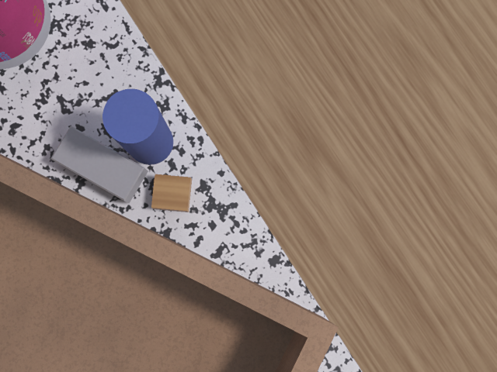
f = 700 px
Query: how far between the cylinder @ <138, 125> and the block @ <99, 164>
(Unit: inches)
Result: about 2.8 inches
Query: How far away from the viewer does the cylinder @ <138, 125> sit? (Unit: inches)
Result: about 14.9 inches
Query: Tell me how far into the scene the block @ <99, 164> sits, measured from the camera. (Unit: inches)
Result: about 17.3 inches
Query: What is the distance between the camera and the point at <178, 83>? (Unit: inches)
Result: about 48.4 inches
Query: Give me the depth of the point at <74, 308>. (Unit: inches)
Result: about 17.5 inches
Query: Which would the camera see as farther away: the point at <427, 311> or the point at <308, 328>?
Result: the point at <427, 311>
